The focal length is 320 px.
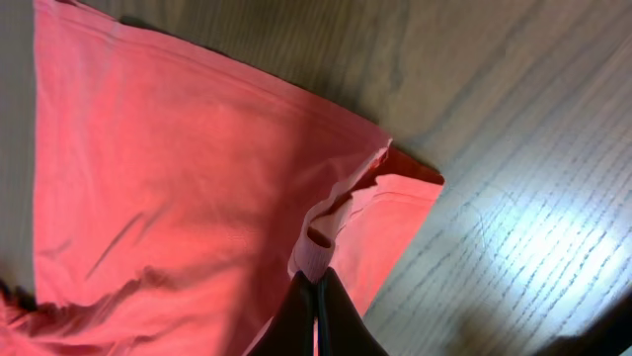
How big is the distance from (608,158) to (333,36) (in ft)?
0.630

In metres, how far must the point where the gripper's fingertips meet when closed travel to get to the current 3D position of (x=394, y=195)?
0.151

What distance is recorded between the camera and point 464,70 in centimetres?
20.7

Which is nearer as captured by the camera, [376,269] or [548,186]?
[548,186]

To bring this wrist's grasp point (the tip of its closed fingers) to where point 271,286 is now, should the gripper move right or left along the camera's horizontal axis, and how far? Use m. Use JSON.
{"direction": "left", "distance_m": 0.038}

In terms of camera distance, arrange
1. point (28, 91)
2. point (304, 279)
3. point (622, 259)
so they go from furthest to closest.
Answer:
point (28, 91) > point (622, 259) > point (304, 279)

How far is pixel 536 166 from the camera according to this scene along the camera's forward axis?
0.684 feet

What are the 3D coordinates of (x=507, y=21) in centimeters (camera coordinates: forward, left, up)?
(19.3, -11.8, 9.5)

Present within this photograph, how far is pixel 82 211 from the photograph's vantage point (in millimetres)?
338

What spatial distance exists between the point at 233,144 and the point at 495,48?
200 millimetres

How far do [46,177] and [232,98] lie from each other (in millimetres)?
246

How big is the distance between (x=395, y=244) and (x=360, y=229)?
0.030 metres

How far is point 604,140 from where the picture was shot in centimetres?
19.4

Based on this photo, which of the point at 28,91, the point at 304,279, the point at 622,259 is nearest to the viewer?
the point at 304,279

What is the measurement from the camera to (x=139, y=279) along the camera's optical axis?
336 millimetres

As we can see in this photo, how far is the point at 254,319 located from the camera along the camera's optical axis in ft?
0.991

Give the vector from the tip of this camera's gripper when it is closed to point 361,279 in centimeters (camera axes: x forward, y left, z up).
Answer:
(16.5, -4.0, -4.8)

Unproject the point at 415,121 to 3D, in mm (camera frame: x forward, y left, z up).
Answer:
(223, -71, 39)

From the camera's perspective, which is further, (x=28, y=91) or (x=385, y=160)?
(x=28, y=91)

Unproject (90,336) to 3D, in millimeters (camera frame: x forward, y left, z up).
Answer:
(380, 267, -191)

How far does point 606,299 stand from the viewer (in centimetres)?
21.6

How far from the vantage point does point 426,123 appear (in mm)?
221

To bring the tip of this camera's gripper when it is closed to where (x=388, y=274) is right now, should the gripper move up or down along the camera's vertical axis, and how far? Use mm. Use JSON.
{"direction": "down", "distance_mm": 44}

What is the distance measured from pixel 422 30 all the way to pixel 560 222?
0.158 meters

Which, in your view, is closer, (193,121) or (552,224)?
(552,224)

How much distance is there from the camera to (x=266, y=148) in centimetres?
25.8

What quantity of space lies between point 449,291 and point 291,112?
0.184m
